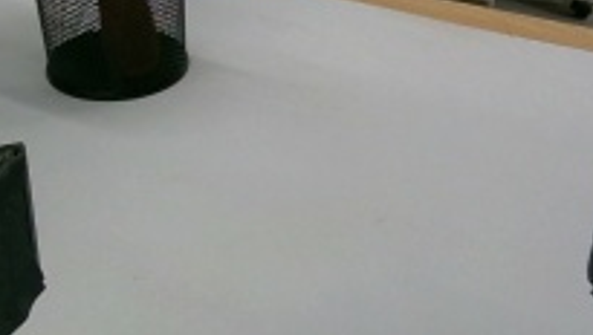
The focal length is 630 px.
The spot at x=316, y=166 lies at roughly 297 millimetres from the camera.
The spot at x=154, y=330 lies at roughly 215 millimetres from the camera.
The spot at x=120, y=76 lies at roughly 330 millimetres from the camera.
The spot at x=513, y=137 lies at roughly 325 millimetres from the camera.
